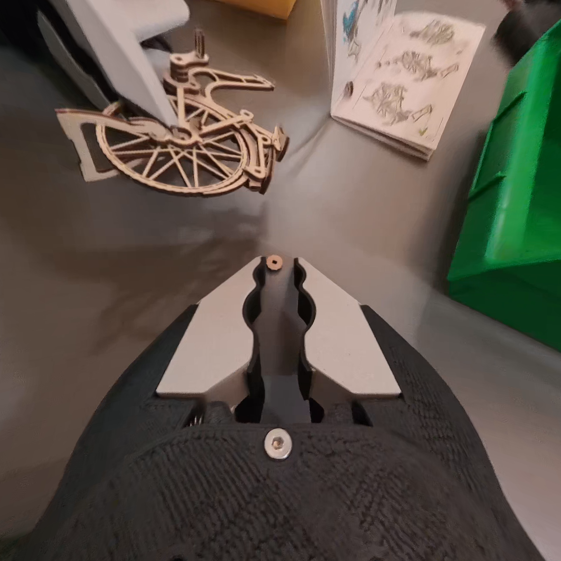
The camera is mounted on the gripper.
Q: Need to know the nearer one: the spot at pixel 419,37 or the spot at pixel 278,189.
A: spot at pixel 278,189
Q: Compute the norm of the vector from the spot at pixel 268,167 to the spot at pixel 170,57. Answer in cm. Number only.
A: 7.4
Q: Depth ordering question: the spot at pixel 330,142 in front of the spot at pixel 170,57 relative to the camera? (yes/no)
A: No
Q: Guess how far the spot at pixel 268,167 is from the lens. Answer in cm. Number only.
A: 11.9
